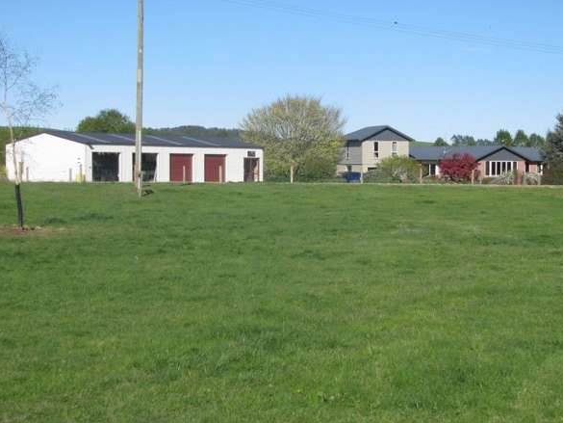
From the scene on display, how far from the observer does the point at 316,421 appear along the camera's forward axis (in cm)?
563

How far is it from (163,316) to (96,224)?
1147 centimetres

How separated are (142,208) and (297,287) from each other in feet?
48.7

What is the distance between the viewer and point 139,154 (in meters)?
33.3

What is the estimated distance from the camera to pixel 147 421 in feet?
18.3

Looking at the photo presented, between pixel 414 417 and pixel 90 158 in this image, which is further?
pixel 90 158

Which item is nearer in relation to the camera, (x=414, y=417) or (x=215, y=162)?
(x=414, y=417)

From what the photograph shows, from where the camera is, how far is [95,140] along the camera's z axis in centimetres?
5583

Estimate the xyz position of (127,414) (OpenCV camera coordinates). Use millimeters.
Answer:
(-1133, 1495, 5688)

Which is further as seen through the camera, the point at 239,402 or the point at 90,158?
the point at 90,158

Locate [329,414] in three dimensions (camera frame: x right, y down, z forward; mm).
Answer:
(361, 1522, 5772)

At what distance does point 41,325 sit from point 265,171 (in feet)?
222

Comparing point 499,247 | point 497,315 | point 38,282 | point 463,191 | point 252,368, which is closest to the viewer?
point 252,368

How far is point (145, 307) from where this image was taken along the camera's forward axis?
9510mm

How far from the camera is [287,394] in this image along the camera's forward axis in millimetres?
6202

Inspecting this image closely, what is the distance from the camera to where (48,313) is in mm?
9007

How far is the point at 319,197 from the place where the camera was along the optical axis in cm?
3161

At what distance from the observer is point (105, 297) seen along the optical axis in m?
10.1

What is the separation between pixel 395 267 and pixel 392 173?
164ft

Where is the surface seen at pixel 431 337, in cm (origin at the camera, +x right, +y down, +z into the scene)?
(155, 130, 794)

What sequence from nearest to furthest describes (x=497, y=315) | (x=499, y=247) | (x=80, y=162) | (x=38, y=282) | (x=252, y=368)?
(x=252, y=368) < (x=497, y=315) < (x=38, y=282) < (x=499, y=247) < (x=80, y=162)

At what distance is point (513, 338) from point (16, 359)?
489 centimetres

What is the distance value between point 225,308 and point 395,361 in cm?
298
